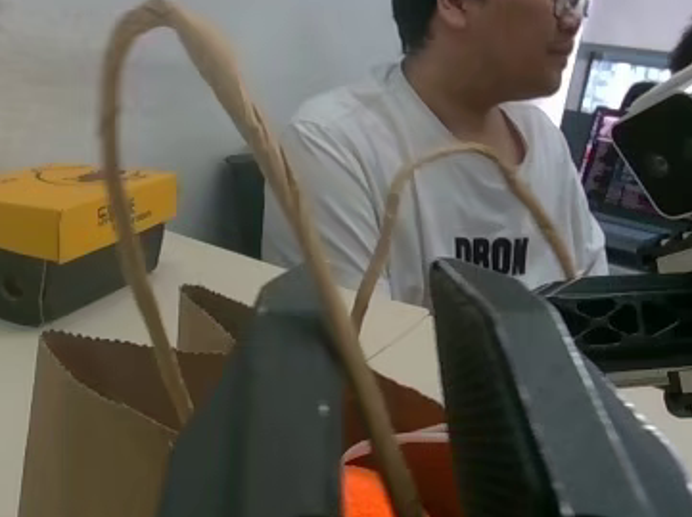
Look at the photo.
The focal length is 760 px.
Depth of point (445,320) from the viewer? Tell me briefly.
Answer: The estimated depth of point (445,320) from the camera is 0.090 m.
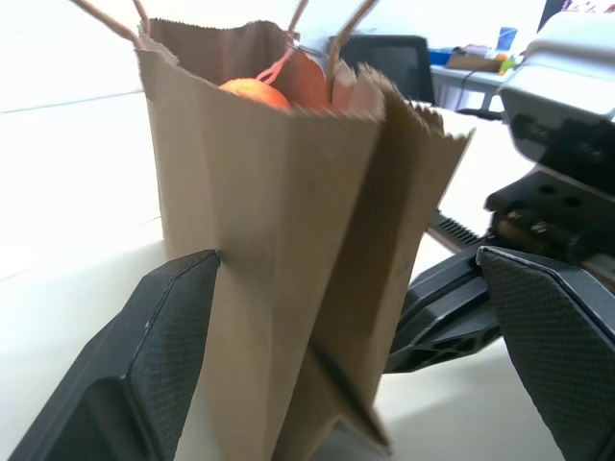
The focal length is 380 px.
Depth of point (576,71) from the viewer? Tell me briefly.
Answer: The estimated depth of point (576,71) from the camera is 0.106 m.
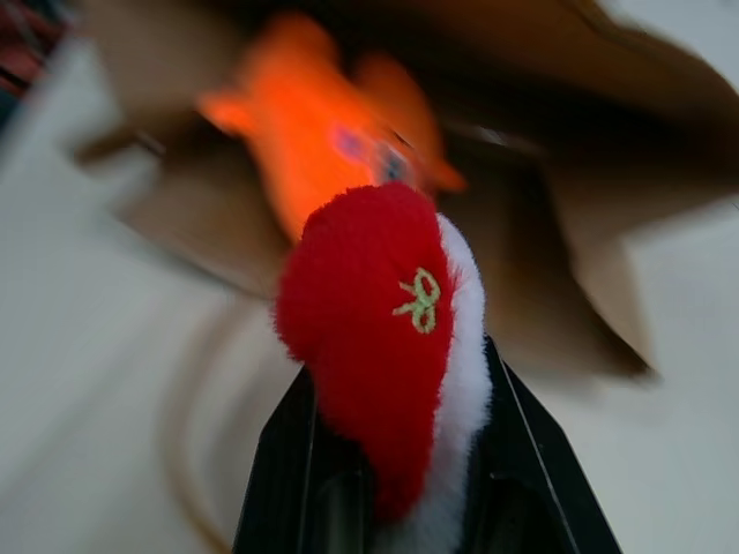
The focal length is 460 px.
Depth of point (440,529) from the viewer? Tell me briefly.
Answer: The estimated depth of point (440,529) from the camera is 0.062 m.
